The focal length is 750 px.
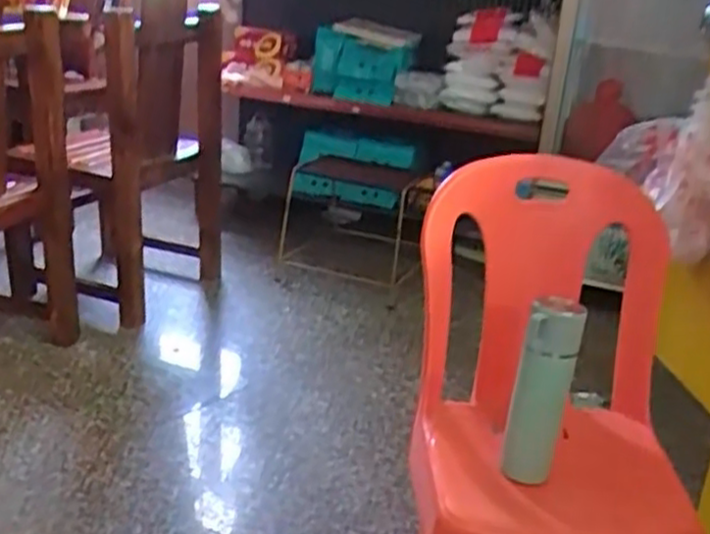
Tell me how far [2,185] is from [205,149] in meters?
0.713

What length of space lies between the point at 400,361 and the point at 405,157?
814 millimetres

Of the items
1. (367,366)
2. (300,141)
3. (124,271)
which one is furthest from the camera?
(300,141)

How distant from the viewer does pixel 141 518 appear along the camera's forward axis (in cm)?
127.6

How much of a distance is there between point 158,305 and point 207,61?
0.690 meters

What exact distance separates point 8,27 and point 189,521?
1.012 metres

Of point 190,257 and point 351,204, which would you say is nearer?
point 190,257

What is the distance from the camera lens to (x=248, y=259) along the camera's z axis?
7.335ft

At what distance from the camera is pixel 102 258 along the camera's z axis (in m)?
2.339

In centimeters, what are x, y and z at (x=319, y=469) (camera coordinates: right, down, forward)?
(-6.7, 37.6, 139.2)

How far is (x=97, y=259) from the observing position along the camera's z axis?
234.8cm

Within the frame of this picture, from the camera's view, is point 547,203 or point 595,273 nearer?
point 547,203

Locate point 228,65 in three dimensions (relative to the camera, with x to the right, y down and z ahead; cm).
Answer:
(-45.3, -71.8, 266.9)

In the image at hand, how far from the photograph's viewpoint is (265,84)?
2.481 metres

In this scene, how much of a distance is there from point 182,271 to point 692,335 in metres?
1.378

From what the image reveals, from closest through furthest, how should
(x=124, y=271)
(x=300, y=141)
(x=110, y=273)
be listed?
(x=124, y=271) < (x=110, y=273) < (x=300, y=141)

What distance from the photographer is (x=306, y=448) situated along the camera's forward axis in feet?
4.767

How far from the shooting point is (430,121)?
2.208 meters

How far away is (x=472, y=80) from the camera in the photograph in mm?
2178

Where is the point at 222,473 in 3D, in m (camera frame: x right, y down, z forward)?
(-0.249, 0.387, 1.403)

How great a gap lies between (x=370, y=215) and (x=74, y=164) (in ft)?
3.231

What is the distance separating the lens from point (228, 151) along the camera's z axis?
2740 millimetres

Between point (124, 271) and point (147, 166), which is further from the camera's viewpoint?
point (124, 271)
